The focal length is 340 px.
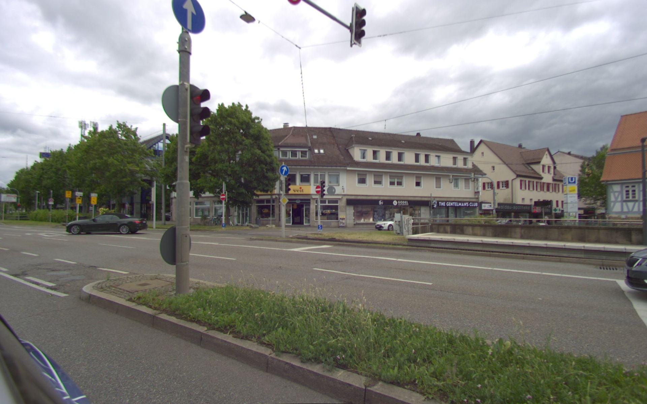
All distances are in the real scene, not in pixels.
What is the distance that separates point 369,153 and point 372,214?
7.38 meters

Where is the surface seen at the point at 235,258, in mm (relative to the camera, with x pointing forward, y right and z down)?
(11628, -2864, 1929)

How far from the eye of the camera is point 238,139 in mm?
28881

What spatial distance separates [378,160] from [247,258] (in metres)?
31.4

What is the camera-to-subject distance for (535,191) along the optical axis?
52.5 metres

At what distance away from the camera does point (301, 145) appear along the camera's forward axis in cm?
3972

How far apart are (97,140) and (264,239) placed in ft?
125

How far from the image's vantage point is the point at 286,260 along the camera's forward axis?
11.1 meters

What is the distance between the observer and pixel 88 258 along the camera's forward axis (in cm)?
1158

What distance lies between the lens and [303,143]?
40035 mm

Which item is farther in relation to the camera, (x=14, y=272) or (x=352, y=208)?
(x=352, y=208)

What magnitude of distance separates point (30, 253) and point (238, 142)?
56.3 ft

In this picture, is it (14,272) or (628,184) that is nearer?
(14,272)

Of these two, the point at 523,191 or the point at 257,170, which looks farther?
the point at 523,191

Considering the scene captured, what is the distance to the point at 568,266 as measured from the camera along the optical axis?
984cm

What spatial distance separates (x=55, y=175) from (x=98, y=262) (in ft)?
230

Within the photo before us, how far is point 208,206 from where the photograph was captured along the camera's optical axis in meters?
42.4

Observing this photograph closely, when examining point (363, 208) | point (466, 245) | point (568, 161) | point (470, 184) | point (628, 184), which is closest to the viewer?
point (466, 245)

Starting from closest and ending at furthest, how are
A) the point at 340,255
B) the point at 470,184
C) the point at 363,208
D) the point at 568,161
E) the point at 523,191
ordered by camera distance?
the point at 340,255 < the point at 363,208 < the point at 470,184 < the point at 523,191 < the point at 568,161

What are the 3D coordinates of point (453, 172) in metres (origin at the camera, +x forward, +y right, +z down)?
(43.38, 17.37, -3.51)

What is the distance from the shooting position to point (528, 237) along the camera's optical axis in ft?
50.6

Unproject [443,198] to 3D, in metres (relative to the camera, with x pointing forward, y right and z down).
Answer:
(43.32, 16.10, -0.25)

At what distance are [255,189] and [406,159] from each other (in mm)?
20783
